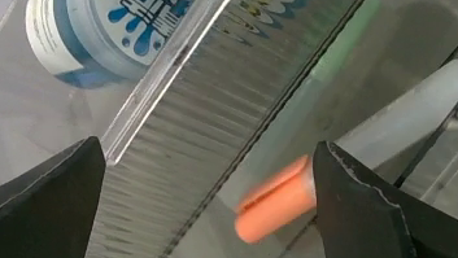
The range from the camera to the orange-capped highlighter near 275,202 is 19.1 cm.
The horizontal offset in the image from the tool tip to the orange-capped highlighter near 275,202 is 2.4 cm right.
